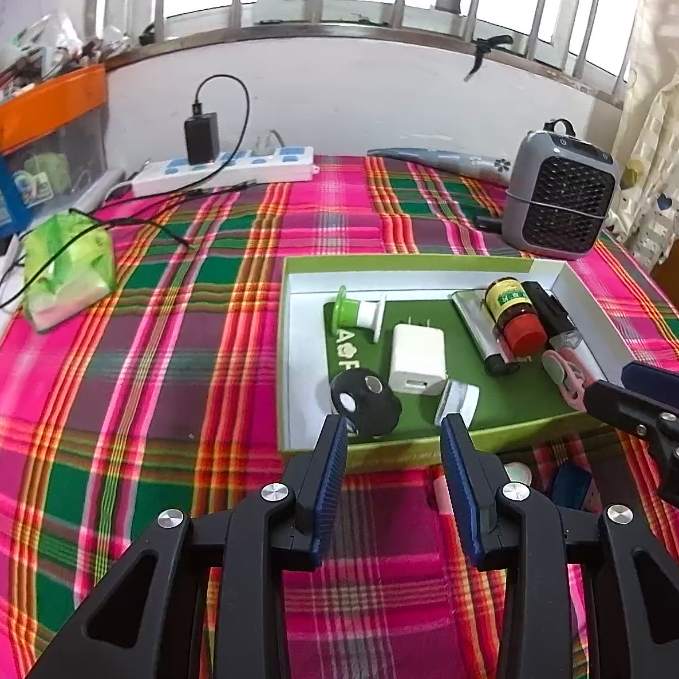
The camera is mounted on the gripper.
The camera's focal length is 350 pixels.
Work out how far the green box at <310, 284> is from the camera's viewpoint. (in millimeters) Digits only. 254
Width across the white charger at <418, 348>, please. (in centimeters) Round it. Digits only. 3
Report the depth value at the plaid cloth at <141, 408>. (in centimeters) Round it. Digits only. 18
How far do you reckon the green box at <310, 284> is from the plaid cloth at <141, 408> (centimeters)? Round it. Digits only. 15
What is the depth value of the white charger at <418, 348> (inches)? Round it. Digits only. 8
